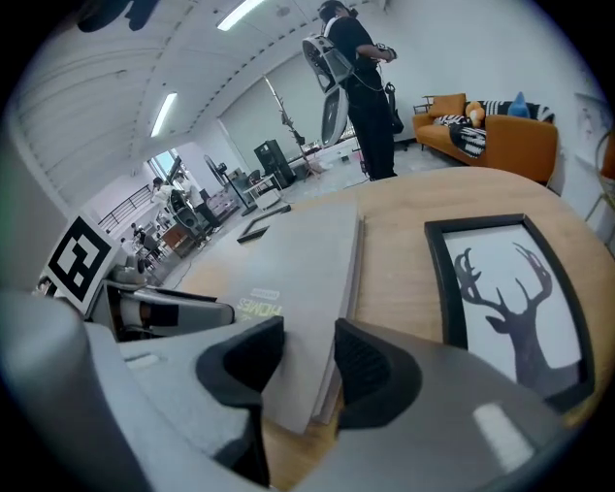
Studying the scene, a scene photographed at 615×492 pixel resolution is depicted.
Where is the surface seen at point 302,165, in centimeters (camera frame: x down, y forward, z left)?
(-170.7, 286.0, 11.2)

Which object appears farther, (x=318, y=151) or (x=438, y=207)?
(x=318, y=151)

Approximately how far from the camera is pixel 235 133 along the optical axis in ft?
10.080

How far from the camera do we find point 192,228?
7.822 feet

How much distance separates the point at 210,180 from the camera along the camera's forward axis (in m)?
4.064

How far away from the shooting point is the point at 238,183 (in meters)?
3.458

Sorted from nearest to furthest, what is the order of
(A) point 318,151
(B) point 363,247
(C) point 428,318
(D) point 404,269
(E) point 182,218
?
(C) point 428,318 → (D) point 404,269 → (B) point 363,247 → (E) point 182,218 → (A) point 318,151

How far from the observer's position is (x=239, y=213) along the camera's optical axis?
3283 mm

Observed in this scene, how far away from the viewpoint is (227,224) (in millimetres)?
3035

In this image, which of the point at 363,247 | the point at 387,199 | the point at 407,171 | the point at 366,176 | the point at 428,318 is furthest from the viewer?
the point at 366,176

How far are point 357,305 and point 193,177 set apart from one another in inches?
244.56

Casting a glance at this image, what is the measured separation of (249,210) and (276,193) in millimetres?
845

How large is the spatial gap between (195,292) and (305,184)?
2556 millimetres

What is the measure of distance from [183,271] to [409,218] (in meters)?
3.062

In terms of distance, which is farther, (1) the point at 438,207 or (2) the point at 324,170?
(2) the point at 324,170

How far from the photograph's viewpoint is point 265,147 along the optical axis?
2.523 meters

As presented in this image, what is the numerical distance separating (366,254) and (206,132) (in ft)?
16.839

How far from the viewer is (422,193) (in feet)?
0.721

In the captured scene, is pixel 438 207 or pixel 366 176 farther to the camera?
pixel 366 176

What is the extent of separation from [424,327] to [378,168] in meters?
1.255

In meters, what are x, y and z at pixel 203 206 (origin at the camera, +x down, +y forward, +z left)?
(-0.883, 2.749, 2.290)

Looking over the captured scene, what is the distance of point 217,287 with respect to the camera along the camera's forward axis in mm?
282

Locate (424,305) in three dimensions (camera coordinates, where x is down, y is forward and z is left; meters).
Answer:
(0.055, 0.108, -0.108)
